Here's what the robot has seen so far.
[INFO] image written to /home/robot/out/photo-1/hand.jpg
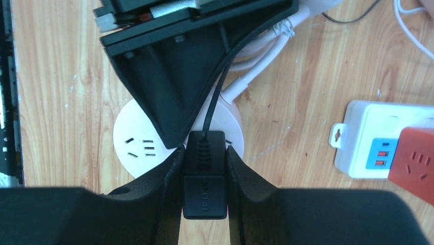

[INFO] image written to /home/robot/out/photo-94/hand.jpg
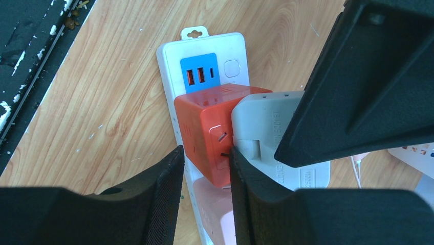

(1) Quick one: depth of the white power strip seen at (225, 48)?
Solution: Approximately 19.6 cm.
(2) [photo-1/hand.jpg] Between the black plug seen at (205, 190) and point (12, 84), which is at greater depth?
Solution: Point (12, 84) is more distant.
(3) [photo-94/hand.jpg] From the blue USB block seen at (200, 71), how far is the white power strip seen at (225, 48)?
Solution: Roughly 3.0 cm.
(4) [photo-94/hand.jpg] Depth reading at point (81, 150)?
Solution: Point (81, 150) sits about 19.2 cm away.
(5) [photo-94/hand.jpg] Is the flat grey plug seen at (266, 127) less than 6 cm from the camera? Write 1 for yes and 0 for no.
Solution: 0
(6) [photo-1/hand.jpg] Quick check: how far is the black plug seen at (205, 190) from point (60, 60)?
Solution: It comes to 17.4 cm.
